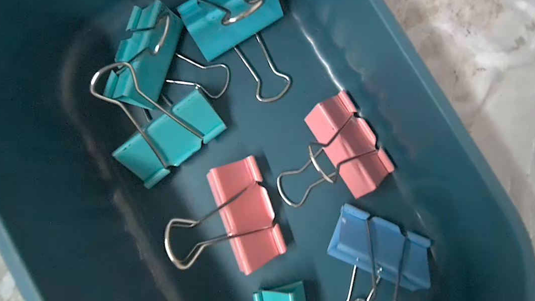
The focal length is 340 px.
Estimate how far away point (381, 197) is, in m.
0.19
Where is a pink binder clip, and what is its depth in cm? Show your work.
Location: (239, 192)
Opposite edges: (164, 244), (272, 207)
Size in pixels = sqrt((272 - 164)^2 + (244 - 207)^2) = 114 px
True size ≈ 6.0 cm
Distance = focal length * true size / size in pixels = 340 * 6.0 / 114 = 17.9 cm
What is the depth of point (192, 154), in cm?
18.7
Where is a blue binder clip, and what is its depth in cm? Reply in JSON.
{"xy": [226, 16], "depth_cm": 17.7}
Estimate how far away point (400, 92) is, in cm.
15.6
